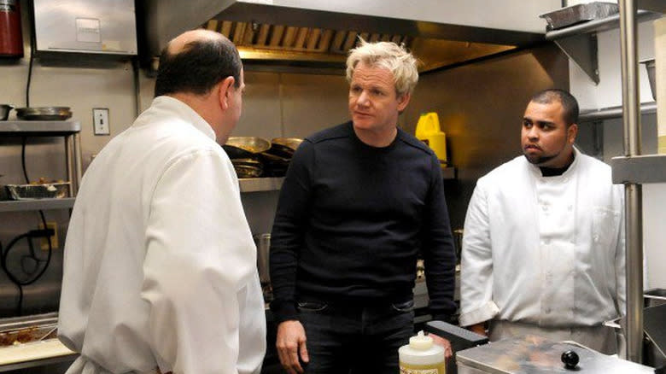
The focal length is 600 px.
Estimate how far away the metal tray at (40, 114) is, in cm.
229.1
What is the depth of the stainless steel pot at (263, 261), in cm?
266.8
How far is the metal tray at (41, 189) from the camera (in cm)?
229.1
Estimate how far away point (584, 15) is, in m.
2.377
